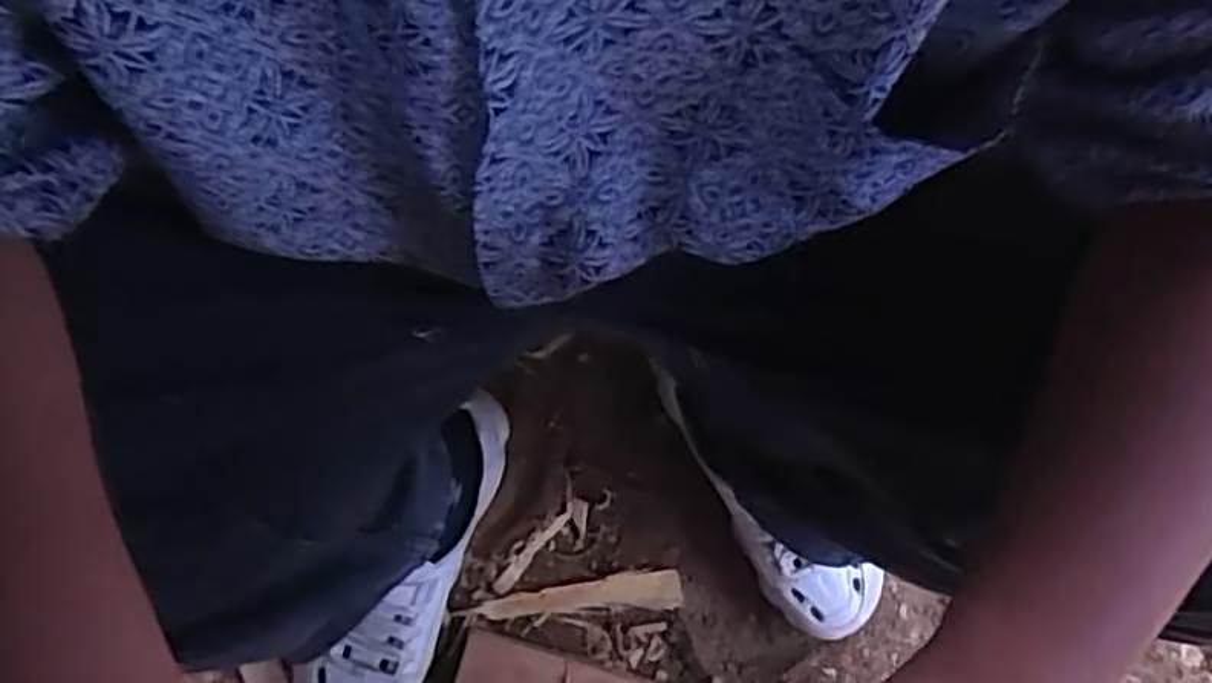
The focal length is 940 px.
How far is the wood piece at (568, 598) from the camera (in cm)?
74.9
